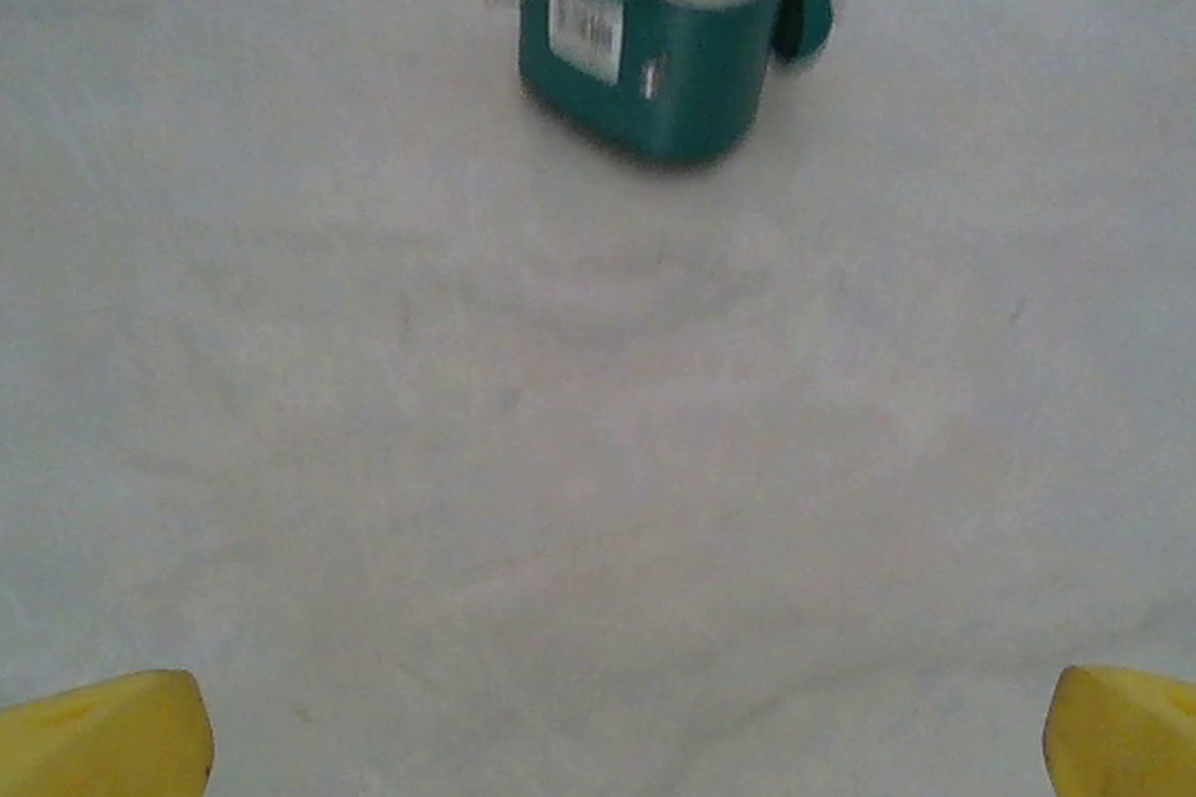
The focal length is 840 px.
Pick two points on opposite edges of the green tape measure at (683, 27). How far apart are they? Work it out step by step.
Real size ≈ 10.4 cm
Edge pixels: (519, 27), (829, 27)
Apparent size = 829 − 519 = 310 px
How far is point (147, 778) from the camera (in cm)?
8.3
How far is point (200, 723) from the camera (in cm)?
9.3
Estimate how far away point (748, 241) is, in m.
0.26
